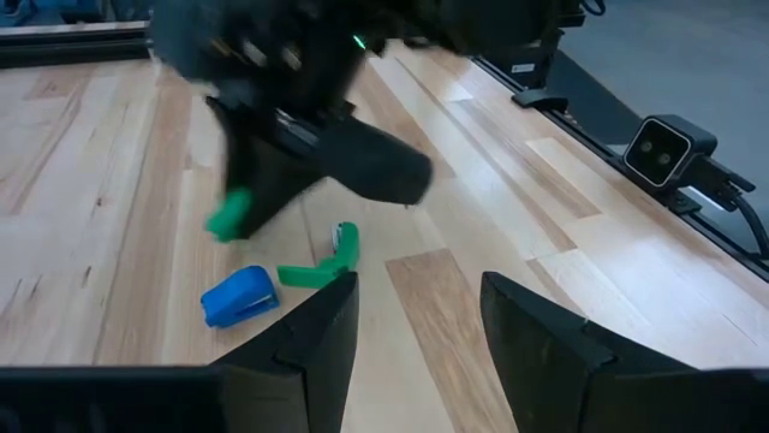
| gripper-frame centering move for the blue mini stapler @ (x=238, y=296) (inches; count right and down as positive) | -4, 2 |
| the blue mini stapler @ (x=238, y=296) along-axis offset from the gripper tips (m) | 0.09 |
